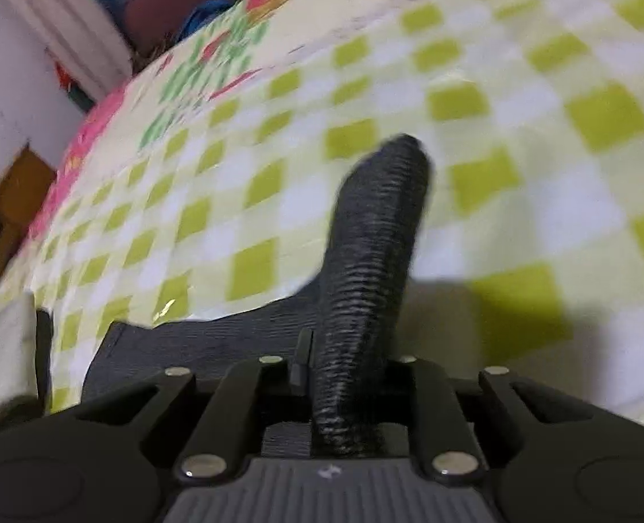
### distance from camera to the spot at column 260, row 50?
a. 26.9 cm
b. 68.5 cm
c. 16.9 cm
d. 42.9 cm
b. 68.5 cm

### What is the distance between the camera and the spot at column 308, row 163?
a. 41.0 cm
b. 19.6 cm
a. 41.0 cm

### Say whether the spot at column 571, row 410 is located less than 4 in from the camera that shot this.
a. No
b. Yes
b. Yes

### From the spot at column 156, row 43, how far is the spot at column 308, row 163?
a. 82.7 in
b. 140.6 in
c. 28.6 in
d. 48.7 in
a. 82.7 in

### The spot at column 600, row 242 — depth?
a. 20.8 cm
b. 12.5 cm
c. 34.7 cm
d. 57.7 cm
a. 20.8 cm

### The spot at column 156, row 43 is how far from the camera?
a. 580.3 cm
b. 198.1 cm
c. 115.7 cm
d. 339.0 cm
b. 198.1 cm

